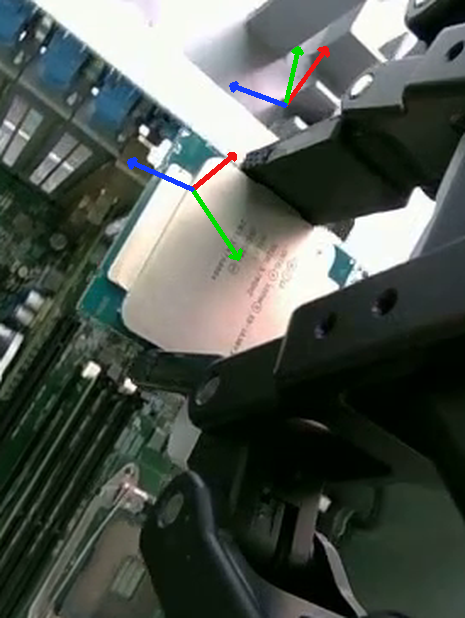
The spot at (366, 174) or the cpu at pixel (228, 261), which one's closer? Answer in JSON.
{"answer": "spot at (366, 174)"}

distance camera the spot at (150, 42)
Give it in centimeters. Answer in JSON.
{"answer_cm": 20.2}

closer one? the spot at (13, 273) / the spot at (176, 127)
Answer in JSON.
{"answer": "spot at (176, 127)"}

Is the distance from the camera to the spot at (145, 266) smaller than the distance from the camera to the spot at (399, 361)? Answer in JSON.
{"answer": false}

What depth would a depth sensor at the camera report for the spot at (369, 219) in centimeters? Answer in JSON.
{"answer_cm": 23.5}

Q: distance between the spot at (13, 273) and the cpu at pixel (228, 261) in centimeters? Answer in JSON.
{"answer_cm": 20.5}

